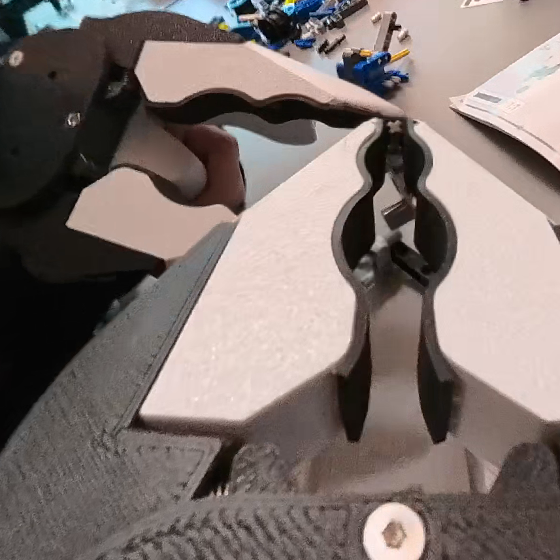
Query: Give me the range from the camera to the spot at pixel [37, 46].
A) 6 cm
B) 11 cm
C) 21 cm
Result: C
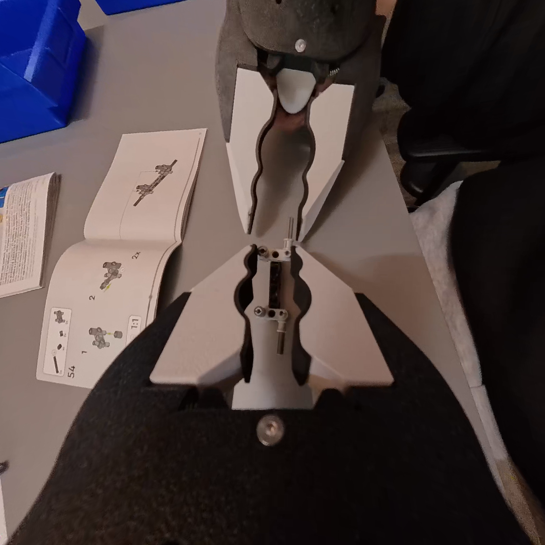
Query: Give me the range from the camera to the grey table at [176, 88].
A) 13 cm
B) 28 cm
Result: B
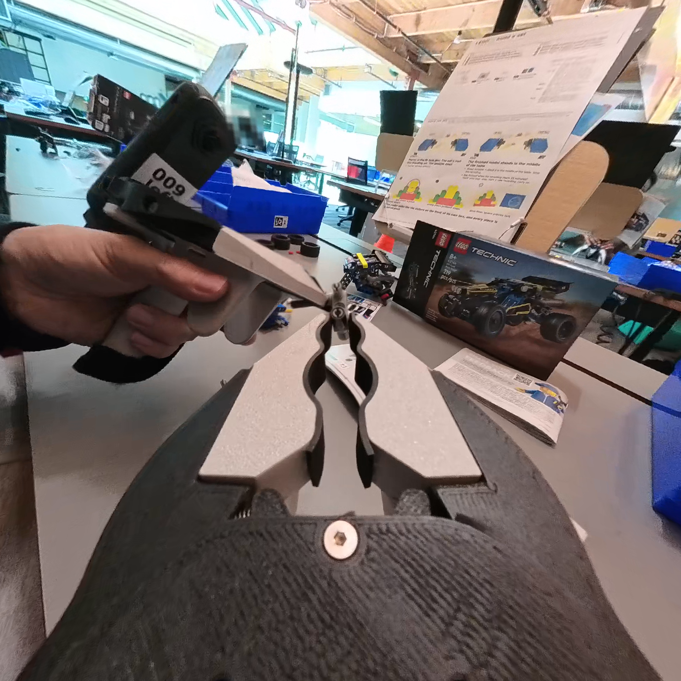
Query: Give me the range from the camera to the lego box at [497, 291].
A) 24 cm
B) 39 cm
Result: B
